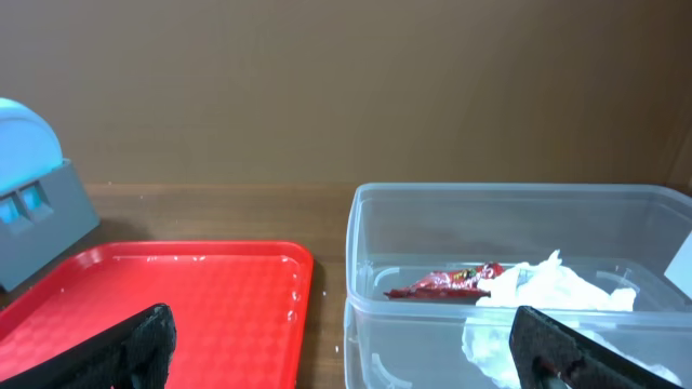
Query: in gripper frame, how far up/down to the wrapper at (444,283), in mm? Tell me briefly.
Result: It's 162 mm down in the gripper's frame.
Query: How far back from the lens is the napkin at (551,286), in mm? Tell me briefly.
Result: Its depth is about 332 mm.
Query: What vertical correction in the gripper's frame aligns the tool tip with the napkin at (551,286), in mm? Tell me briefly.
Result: Go 148 mm down.
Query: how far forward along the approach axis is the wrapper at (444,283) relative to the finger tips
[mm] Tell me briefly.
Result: Around 217 mm to go.
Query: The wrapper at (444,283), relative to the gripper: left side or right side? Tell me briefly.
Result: Should be right.
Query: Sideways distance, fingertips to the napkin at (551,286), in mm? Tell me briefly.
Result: My estimate is 198 mm right.
